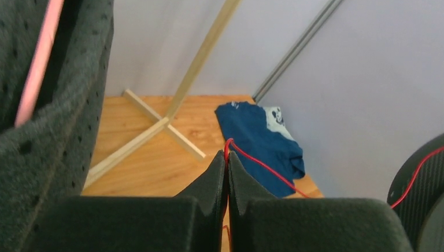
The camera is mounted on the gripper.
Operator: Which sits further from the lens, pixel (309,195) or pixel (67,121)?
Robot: pixel (309,195)
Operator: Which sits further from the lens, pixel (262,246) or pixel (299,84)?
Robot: pixel (299,84)
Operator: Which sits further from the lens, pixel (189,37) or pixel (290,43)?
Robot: pixel (290,43)
